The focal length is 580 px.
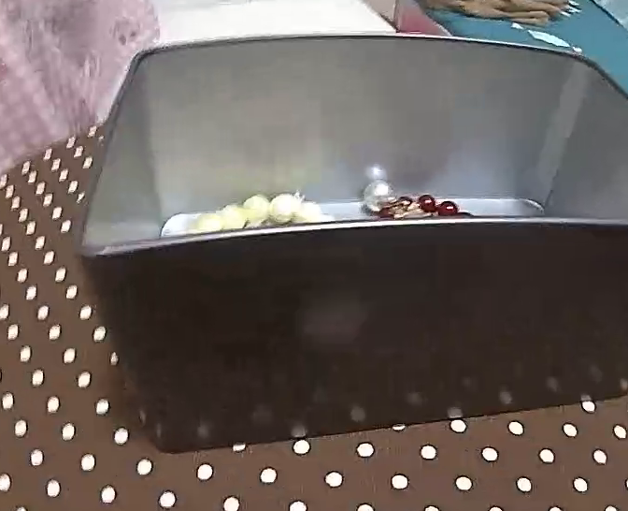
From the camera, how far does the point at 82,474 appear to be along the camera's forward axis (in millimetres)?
136

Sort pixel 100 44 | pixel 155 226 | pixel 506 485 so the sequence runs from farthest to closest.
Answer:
pixel 100 44, pixel 155 226, pixel 506 485

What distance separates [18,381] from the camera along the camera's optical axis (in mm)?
159

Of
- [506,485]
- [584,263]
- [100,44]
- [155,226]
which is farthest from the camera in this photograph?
[100,44]

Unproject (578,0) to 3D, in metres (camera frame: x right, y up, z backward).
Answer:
(0.723, 0.805, -1.482)

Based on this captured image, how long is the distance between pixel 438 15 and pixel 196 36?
547 mm

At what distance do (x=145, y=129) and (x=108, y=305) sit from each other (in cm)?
7.5

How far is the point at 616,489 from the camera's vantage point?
131 mm

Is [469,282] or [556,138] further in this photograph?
[556,138]

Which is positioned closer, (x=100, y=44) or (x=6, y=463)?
(x=6, y=463)

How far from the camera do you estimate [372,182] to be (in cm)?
20.9

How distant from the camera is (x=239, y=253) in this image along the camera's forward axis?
10.0 cm

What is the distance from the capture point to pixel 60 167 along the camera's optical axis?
0.243m

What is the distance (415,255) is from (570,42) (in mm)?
1324

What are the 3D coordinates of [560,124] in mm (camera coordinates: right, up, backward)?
(84, 50, -191)

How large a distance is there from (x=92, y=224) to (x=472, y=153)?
0.141m

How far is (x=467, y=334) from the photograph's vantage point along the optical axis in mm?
124

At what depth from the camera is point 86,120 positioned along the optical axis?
0.908 m

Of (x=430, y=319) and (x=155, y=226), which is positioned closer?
(x=430, y=319)

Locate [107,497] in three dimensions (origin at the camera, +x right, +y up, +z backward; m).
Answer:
(-0.055, -0.058, -0.132)

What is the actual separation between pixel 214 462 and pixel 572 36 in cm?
139.4

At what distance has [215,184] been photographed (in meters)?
0.199

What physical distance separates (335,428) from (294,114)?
100 millimetres
